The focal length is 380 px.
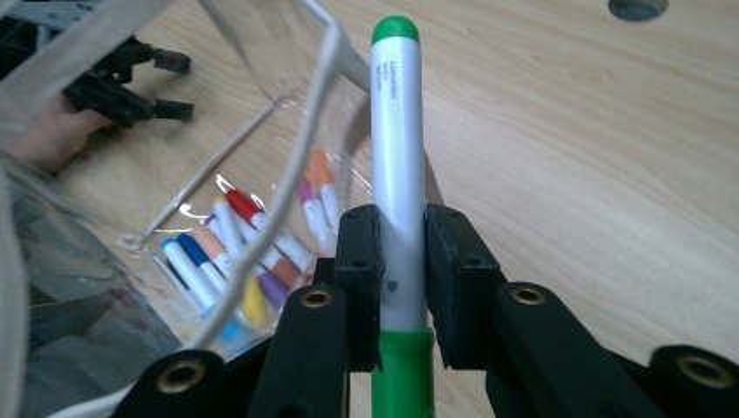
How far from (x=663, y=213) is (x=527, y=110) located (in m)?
0.14

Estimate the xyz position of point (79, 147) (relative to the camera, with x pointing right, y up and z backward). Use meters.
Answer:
(-0.333, 0.071, -0.433)

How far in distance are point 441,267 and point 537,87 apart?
329mm

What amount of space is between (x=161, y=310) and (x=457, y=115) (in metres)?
0.33

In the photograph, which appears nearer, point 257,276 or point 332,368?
point 332,368

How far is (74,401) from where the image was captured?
0.31 meters

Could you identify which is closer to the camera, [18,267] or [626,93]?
[18,267]

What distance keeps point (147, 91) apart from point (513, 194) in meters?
0.46

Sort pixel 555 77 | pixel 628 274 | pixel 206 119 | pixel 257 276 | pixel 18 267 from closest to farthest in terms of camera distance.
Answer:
pixel 18 267, pixel 628 274, pixel 257 276, pixel 555 77, pixel 206 119

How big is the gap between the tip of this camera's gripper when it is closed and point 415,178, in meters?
0.02

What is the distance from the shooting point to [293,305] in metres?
0.07

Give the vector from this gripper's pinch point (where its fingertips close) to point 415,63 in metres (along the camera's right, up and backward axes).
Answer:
(0.006, 0.054, -0.011)

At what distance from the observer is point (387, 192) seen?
0.373ft

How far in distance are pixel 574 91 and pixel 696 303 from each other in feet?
0.65

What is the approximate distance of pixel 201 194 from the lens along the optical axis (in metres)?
0.39

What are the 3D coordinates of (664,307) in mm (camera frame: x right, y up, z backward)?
(206, -69, -261)

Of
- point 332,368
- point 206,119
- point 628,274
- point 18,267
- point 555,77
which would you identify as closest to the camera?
point 332,368

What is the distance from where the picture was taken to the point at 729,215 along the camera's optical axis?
276 millimetres

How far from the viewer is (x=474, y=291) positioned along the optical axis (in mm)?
77

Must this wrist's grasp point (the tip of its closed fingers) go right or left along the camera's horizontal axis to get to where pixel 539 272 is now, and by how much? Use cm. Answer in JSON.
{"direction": "right", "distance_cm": 12.2}

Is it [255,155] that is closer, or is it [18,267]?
[18,267]

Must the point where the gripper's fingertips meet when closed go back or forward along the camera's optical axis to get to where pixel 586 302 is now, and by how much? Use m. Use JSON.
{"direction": "forward", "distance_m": 0.162}

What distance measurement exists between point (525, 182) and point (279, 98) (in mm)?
273

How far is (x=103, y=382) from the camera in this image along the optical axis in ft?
1.10

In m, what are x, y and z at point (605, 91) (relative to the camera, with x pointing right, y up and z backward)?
(0.212, 0.105, -0.337)

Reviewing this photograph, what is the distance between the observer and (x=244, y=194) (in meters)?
0.38

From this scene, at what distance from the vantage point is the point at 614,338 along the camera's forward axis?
0.26 meters
